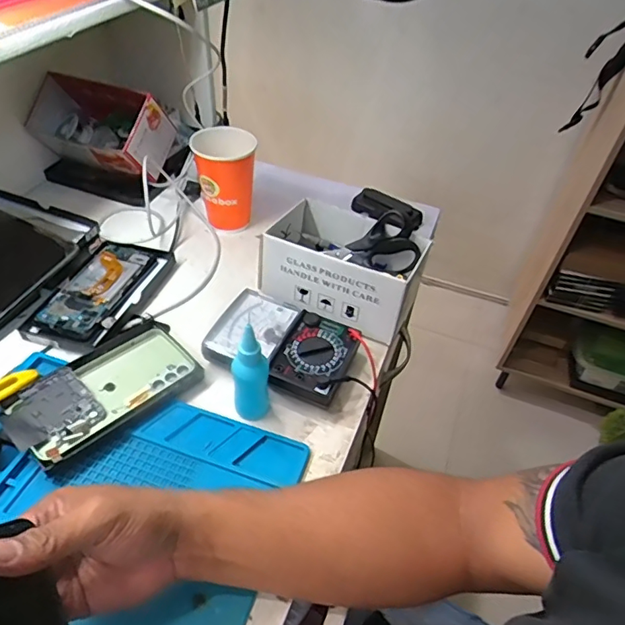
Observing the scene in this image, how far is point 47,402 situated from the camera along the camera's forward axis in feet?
1.586

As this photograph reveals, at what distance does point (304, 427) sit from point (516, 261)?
4.293 ft

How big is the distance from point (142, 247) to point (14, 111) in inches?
11.88

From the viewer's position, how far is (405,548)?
38.6cm

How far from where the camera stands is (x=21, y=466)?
1.506 feet

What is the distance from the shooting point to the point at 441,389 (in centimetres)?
149.1

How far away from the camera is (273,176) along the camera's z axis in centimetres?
82.8

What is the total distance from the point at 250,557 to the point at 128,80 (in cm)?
74.7

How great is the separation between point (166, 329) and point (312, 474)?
0.244 meters

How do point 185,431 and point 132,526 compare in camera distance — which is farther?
point 185,431

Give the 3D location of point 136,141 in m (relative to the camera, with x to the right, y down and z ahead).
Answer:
(-0.250, -0.242, 0.713)

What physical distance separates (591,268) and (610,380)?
0.349 m

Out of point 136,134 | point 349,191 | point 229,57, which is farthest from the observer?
point 229,57

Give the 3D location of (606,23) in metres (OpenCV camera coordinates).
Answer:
(0.526, -0.516, 0.898)

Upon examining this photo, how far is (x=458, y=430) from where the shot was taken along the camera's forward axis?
4.643ft

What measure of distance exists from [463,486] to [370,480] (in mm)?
78

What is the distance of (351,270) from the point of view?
54.6 centimetres

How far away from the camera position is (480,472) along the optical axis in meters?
1.351

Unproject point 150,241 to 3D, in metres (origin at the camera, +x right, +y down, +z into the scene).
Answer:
(-0.223, -0.098, 0.695)

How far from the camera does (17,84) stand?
728mm

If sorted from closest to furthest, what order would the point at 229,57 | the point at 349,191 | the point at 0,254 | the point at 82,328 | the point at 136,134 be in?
the point at 82,328 → the point at 0,254 → the point at 136,134 → the point at 349,191 → the point at 229,57

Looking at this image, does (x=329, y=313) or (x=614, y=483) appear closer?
(x=614, y=483)

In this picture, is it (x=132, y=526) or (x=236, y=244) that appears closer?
(x=132, y=526)
